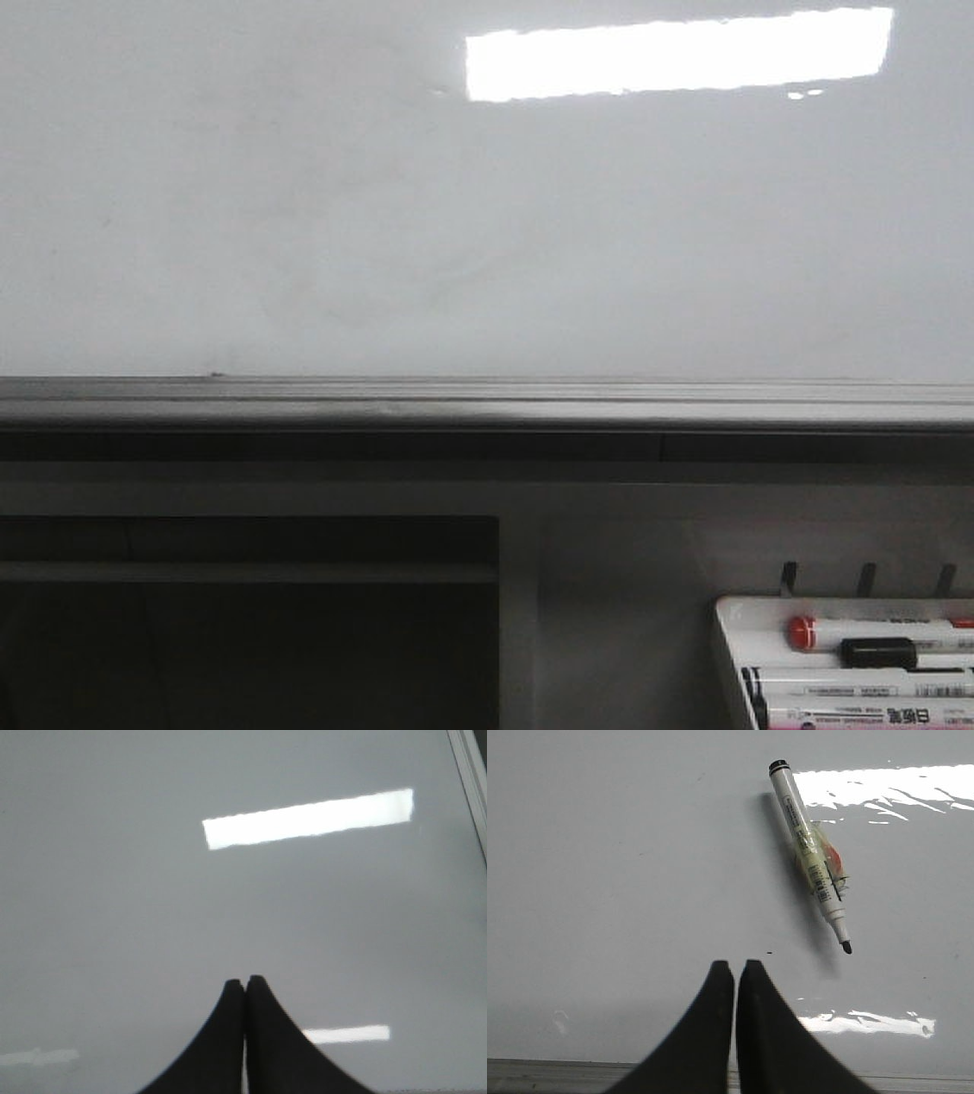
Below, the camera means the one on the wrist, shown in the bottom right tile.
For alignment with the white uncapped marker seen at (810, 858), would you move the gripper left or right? Should be right.
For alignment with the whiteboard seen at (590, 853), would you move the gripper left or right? Should be left.
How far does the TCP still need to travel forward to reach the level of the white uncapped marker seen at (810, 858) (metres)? About 0.155 metres along the axis.
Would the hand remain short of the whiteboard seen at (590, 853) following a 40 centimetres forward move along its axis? No
